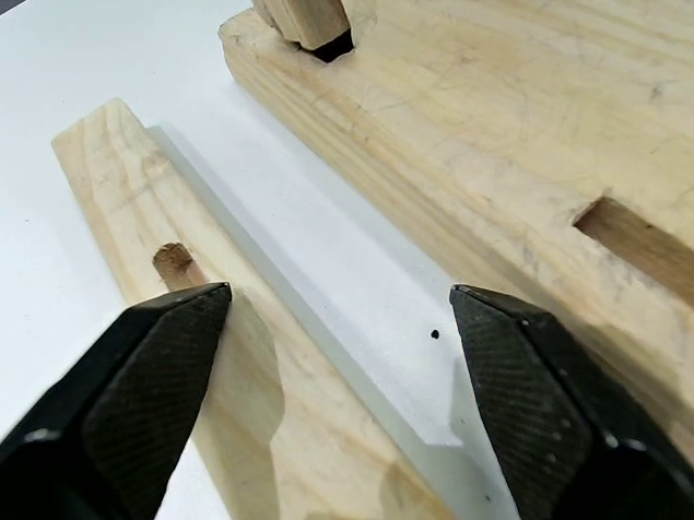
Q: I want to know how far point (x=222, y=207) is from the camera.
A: 14.2 cm
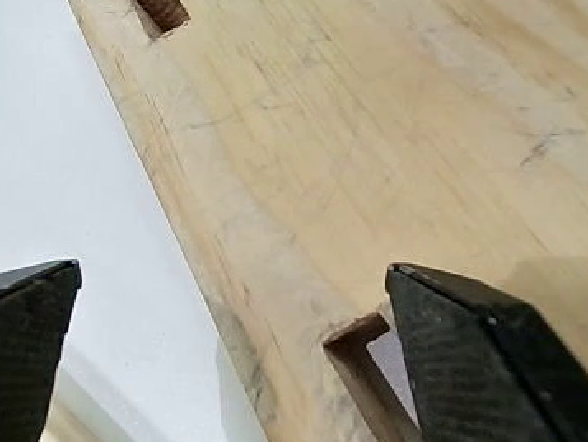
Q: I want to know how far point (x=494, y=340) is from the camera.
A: 6.6 cm
